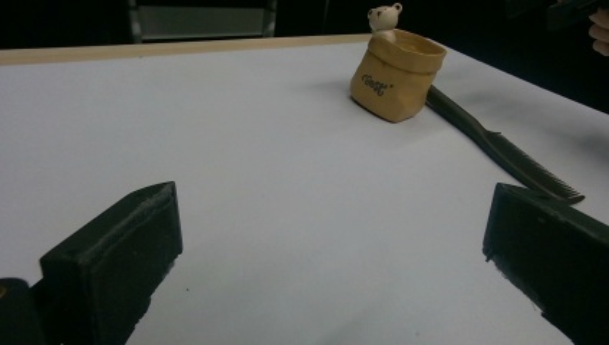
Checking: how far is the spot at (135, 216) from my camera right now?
0.064 m

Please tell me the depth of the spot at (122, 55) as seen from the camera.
0.351 m

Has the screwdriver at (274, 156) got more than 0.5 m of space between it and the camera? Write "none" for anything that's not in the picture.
none

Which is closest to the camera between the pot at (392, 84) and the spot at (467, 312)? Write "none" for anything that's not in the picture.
The spot at (467, 312)

